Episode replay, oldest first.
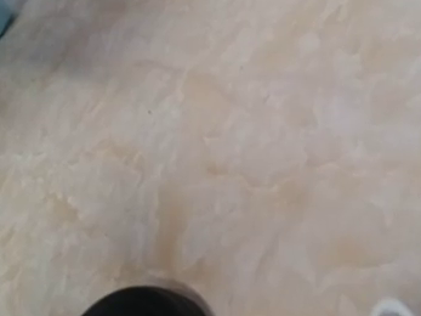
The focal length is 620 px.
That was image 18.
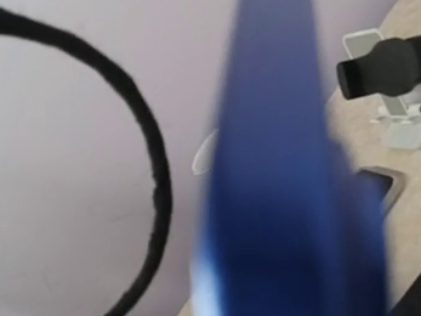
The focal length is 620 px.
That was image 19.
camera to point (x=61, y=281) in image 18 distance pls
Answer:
roughly 37.0 cm
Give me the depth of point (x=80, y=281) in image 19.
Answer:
roughly 78.1 cm
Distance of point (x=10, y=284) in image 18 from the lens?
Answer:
roughly 40.9 cm
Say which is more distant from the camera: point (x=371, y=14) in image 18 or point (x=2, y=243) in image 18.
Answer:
point (x=2, y=243) in image 18
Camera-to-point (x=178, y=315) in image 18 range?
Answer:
roughly 27.3 cm
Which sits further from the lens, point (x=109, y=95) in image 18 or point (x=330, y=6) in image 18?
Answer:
point (x=109, y=95) in image 18
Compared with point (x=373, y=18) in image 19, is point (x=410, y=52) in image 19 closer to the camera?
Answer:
yes
